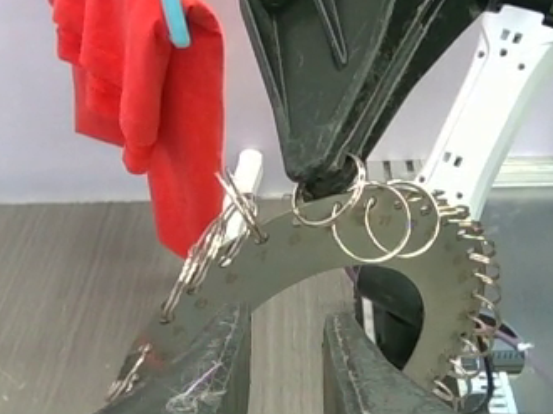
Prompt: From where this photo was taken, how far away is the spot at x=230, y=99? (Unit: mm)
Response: 817

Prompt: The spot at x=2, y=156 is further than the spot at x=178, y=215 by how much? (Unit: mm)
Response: 326

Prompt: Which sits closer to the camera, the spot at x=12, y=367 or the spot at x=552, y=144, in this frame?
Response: spot at x=12, y=367

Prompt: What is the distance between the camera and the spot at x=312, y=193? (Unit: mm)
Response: 182

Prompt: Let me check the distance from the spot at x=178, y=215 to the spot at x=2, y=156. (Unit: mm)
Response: 435

